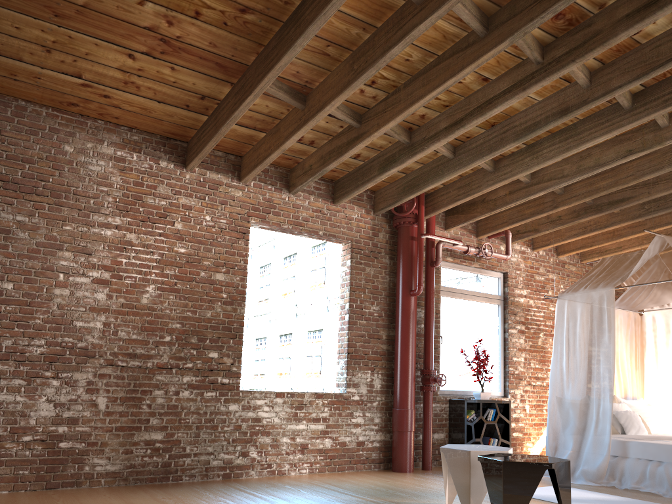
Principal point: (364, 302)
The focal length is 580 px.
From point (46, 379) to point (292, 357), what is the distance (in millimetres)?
26241

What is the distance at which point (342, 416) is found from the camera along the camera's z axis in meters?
6.61

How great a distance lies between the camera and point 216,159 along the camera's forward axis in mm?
6098

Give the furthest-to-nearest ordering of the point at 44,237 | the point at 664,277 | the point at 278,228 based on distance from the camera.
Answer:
the point at 664,277, the point at 278,228, the point at 44,237

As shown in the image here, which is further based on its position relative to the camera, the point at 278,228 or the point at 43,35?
the point at 278,228

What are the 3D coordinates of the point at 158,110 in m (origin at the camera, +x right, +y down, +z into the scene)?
(-1.90, -1.76, 5.31)

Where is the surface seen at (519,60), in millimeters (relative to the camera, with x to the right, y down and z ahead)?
(1209, -1906, 4558)

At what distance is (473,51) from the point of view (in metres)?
4.17

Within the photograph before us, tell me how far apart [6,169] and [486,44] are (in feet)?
13.5

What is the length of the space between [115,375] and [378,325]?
119 inches

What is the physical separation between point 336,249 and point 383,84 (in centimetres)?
2365

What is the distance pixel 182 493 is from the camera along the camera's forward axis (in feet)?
16.3

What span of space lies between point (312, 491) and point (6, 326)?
9.79ft

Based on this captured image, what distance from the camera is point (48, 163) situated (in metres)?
5.20

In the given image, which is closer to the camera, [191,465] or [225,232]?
[191,465]

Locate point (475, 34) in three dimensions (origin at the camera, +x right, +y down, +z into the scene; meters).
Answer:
(0.79, -1.93, 4.17)

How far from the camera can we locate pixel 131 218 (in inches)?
218

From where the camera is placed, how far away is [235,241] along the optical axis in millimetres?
6116

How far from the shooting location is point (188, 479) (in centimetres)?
557

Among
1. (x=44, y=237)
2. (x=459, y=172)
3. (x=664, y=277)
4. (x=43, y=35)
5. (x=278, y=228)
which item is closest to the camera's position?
(x=43, y=35)

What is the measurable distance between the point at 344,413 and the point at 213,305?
1951 millimetres

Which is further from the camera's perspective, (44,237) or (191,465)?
(191,465)

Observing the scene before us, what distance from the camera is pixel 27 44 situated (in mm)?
4365
